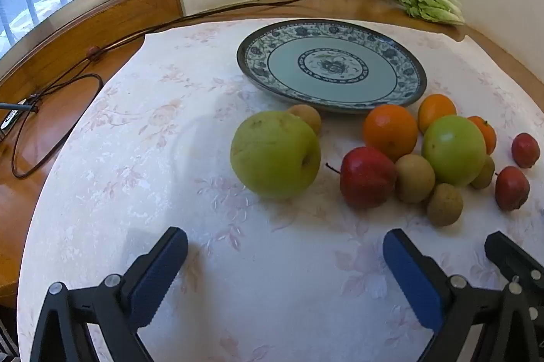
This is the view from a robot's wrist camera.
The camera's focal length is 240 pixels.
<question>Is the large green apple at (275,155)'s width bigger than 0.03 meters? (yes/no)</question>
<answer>yes</answer>
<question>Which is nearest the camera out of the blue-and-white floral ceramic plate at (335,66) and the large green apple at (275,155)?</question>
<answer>the large green apple</answer>
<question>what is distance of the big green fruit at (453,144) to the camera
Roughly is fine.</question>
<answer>about 0.10 meters</answer>
